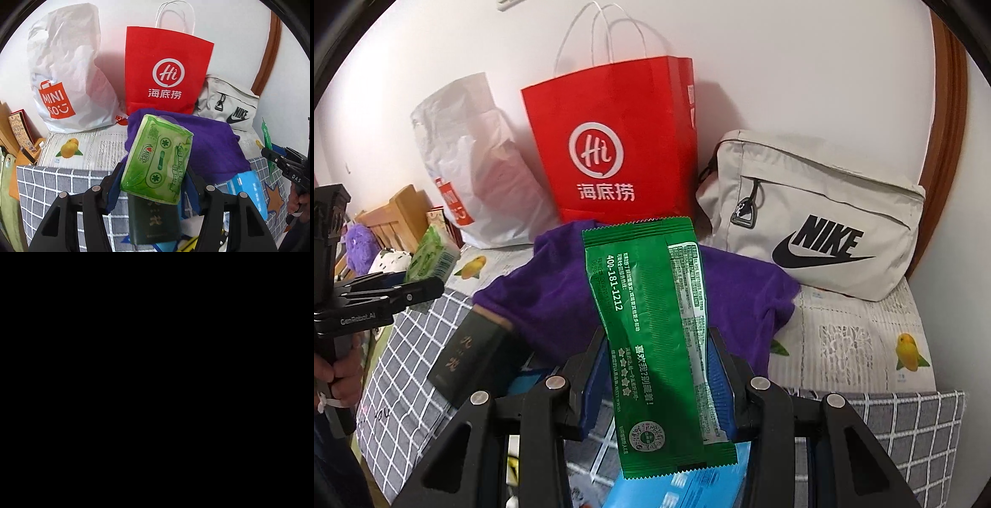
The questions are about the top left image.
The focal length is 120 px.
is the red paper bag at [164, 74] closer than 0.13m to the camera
Nope.

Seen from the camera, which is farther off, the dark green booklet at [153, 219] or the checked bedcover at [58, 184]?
The checked bedcover.

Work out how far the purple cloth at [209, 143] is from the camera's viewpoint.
34cm.

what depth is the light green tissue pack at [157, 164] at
10cm.

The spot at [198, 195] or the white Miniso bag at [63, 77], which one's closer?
The spot at [198, 195].

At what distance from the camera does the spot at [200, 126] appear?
38cm.

